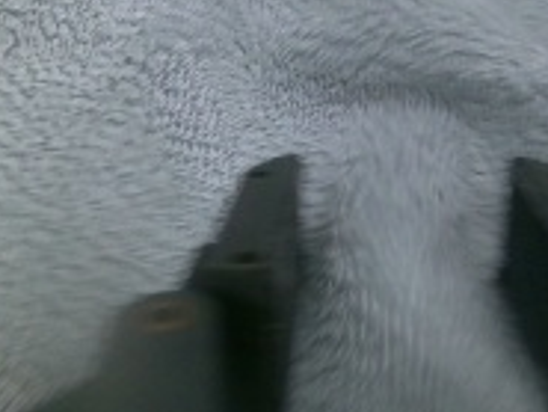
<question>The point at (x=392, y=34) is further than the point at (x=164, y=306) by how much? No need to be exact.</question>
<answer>4 cm, approximately.</answer>
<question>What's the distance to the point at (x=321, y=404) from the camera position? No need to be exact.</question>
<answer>Looks like 10 cm.</answer>
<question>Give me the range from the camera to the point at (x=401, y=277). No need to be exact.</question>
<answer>Looks like 10 cm.</answer>
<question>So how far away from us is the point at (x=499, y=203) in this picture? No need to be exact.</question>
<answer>About 11 cm.</answer>
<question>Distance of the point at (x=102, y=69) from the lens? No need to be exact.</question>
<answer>I'd estimate 12 cm.</answer>
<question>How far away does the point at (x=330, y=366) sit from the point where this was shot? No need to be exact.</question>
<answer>10 cm, roughly.</answer>
